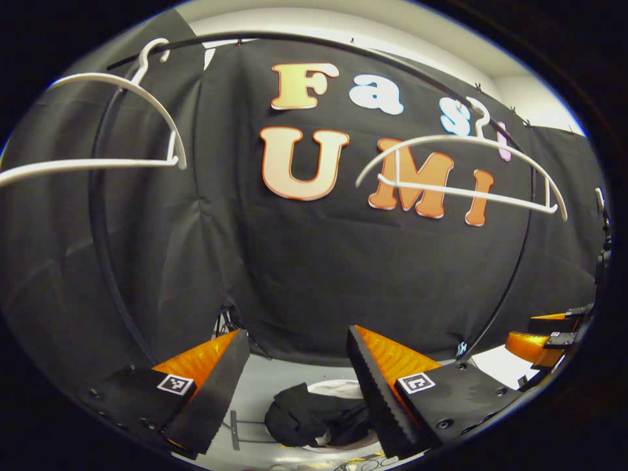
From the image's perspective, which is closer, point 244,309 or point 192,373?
point 192,373

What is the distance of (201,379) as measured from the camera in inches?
2.86

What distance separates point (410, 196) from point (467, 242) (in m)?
0.434

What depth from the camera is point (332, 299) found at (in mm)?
897

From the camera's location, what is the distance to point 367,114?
2.187ft

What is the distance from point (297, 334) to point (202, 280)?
0.588m

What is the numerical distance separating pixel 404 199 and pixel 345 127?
376 mm

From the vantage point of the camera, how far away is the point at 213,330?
2.629 feet

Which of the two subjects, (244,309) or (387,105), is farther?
(244,309)

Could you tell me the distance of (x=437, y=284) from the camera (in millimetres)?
884

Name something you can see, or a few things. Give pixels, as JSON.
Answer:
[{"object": "white laundry hamper", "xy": [337, 387]}, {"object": "black rail", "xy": [298, 39]}]

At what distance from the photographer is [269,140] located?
0.687 m

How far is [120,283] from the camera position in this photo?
0.396 m

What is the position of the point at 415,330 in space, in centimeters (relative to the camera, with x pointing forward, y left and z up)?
(98.1, -58.9, -60.2)

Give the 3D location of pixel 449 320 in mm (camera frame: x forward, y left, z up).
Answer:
(987, -851, -583)

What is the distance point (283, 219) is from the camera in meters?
0.778

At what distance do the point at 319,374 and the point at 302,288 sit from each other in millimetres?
649
